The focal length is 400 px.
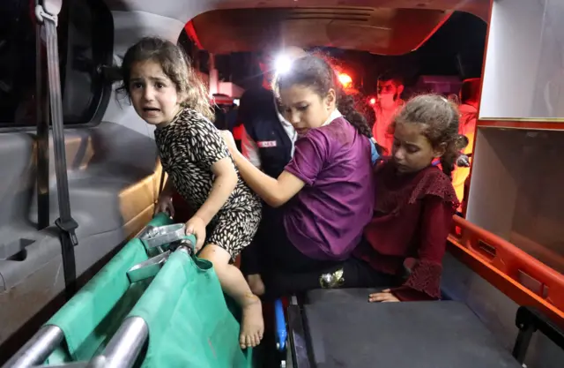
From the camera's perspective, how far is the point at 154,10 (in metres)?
1.40

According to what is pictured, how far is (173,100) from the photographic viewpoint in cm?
109

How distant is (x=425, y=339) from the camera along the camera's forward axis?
0.80 metres

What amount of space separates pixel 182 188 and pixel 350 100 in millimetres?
579

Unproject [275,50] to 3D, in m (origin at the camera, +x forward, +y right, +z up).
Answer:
(1.82, -0.03, 0.61)

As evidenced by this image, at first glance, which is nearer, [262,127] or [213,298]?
[213,298]

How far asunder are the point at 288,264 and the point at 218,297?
380 mm

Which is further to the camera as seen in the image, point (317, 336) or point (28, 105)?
point (28, 105)

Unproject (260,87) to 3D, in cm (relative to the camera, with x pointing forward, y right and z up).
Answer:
(154, -8, 37)

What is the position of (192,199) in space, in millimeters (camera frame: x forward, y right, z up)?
(1157, -259, -43)

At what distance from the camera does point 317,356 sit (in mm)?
752

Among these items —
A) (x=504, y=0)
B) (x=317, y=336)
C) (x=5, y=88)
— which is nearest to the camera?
(x=317, y=336)

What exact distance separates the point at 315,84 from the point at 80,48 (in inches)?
33.6

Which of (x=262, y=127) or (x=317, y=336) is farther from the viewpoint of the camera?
(x=262, y=127)

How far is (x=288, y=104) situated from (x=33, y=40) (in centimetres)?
74

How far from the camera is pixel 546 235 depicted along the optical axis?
4.68 ft

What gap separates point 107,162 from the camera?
1293mm

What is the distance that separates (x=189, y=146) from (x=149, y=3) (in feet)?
2.16

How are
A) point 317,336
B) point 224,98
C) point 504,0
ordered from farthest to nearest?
point 224,98 → point 504,0 → point 317,336

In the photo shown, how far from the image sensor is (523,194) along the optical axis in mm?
1416

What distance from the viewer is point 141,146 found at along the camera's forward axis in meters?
1.43

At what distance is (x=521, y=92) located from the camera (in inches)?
51.2

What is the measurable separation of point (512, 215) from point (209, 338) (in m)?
1.18
